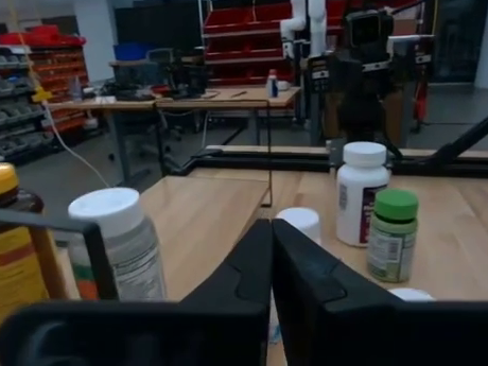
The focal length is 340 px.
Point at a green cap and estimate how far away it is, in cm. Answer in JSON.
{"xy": [395, 207], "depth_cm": 35.9}
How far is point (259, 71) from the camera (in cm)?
378.4
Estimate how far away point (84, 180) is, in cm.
313.9
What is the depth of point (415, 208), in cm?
35.9
